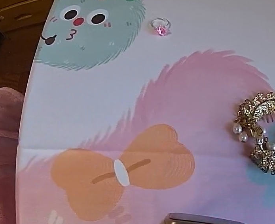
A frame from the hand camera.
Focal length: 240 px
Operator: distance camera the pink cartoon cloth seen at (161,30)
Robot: 22.2 cm.
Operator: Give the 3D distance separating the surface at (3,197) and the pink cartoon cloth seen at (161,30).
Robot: 36.5 cm.
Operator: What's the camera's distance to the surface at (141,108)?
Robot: 19.7 cm.
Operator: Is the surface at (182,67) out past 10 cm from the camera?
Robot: Yes.
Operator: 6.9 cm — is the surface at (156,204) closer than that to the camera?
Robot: No.
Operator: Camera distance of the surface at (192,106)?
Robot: 19.5 cm.
